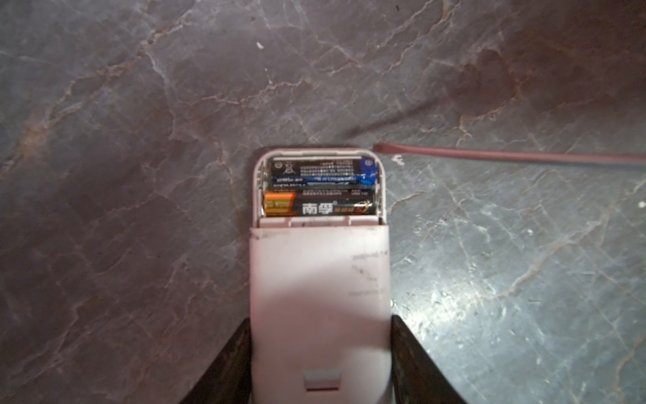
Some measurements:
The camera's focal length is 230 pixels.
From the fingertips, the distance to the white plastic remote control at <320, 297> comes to 2 cm.
